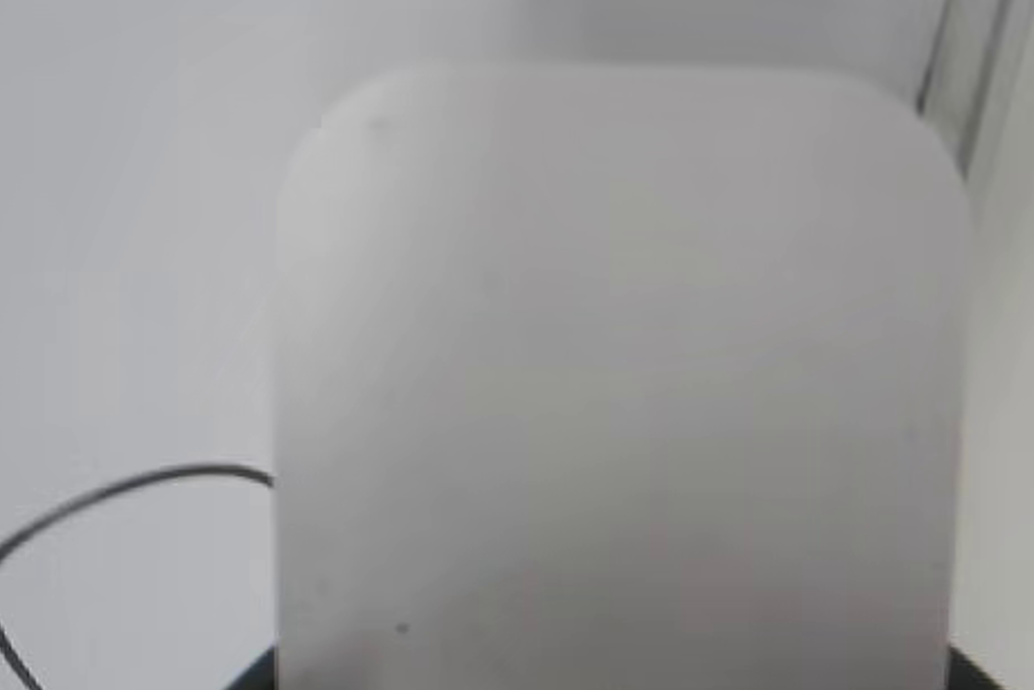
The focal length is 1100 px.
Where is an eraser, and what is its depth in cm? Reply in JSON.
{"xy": [612, 502], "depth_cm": 9.5}
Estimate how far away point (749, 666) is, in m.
0.098
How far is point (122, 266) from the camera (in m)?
0.231
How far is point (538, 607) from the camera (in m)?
0.096
